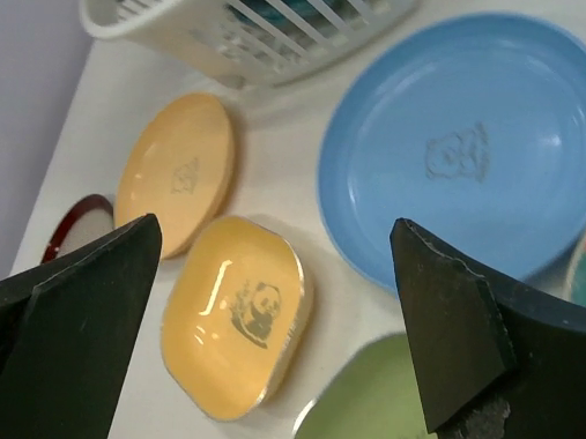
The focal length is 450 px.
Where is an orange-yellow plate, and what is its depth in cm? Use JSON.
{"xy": [238, 309], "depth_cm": 39.5}
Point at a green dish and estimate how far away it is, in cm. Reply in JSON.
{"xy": [369, 408], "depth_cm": 28.5}
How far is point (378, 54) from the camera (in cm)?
39.2
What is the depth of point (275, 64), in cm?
42.0
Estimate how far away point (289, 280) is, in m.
0.367
